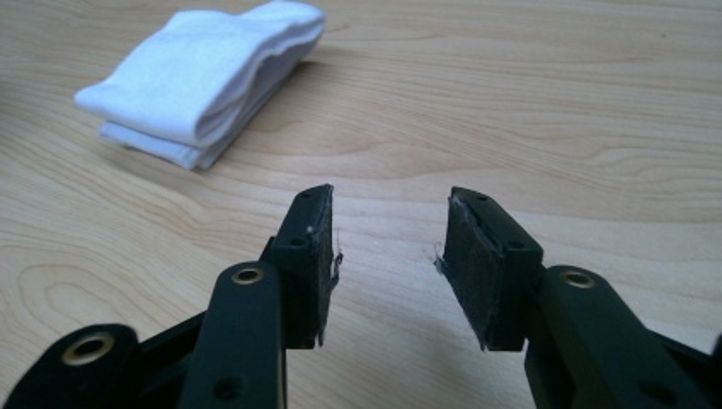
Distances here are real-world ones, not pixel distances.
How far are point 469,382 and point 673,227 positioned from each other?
9.6 centimetres

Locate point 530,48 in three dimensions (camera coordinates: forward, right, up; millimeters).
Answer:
(210, 97, 89)

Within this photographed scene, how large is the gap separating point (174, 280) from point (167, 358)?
10.4cm

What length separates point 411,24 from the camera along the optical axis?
0.800 feet

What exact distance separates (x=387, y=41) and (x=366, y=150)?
96 mm

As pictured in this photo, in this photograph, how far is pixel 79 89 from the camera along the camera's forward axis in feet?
0.864

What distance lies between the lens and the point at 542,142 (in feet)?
0.553

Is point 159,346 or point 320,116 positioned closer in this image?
point 159,346

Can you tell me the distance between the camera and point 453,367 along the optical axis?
0.120 m

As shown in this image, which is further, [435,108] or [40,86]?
[40,86]

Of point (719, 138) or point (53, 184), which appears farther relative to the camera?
point (53, 184)

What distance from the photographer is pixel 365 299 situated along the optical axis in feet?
0.453

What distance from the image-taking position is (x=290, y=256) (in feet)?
0.226

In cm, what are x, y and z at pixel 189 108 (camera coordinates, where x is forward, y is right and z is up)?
(16.4, -7.6, 4.3)

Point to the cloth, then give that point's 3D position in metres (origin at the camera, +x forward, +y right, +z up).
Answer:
(205, 72), at (0.176, -0.074, 0.063)

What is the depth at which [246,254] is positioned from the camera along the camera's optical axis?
0.158m

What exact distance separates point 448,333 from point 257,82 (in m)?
0.158

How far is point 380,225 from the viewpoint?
15.6 cm
